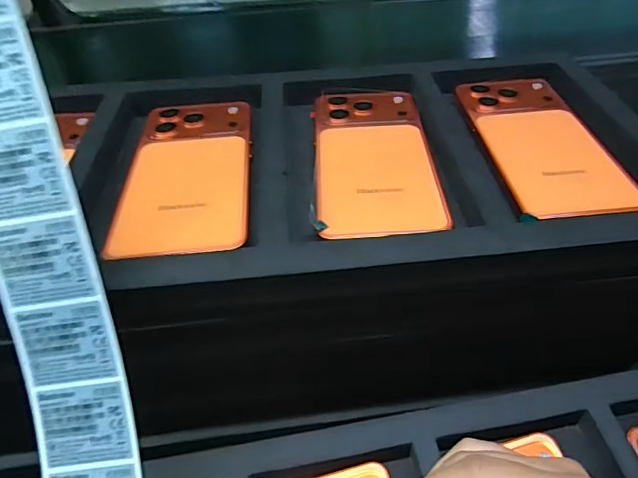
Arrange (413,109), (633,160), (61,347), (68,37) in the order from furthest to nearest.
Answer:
(68,37) → (413,109) → (633,160) → (61,347)

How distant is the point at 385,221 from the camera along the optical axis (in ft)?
0.866

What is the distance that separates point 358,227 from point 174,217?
4.09 inches

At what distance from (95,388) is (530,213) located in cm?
23.5

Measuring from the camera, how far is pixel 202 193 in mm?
290

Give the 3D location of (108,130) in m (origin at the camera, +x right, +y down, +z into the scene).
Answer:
(-0.141, -0.074, 0.330)

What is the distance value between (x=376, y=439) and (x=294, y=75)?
27.2 centimetres

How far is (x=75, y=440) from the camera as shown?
0.216m

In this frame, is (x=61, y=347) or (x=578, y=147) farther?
(x=578, y=147)

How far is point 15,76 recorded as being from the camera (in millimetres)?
189

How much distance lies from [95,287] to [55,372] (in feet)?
0.148

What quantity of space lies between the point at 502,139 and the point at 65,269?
0.874ft

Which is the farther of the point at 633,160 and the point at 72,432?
the point at 633,160

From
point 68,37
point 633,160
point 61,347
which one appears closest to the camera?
point 61,347

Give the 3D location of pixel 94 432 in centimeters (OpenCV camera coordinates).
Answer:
(-9.9, 8.6, 21.5)

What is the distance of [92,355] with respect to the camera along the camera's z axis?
21.3cm

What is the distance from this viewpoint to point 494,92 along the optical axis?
353 mm

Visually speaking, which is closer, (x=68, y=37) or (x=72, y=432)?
(x=72, y=432)

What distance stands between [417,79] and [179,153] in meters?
0.187

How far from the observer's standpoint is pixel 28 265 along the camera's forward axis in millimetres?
206

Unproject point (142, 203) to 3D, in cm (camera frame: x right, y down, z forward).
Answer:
(-10.3, -2.1, 28.4)

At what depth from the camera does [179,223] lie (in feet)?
0.875

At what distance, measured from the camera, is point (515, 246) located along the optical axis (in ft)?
0.743
